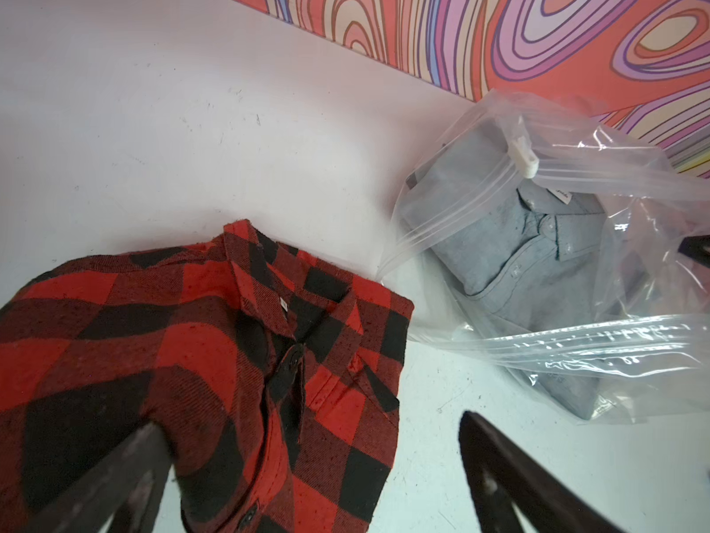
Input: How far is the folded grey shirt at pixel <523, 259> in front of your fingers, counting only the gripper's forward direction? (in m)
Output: 0.227 metres in the pointing direction.
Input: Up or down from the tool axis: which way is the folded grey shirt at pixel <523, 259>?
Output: It's down in the gripper's frame.
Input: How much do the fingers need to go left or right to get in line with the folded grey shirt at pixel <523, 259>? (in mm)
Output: About 227 millimetres right.
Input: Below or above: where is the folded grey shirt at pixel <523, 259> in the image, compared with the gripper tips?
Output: The folded grey shirt at pixel <523, 259> appears above the gripper tips in the image.
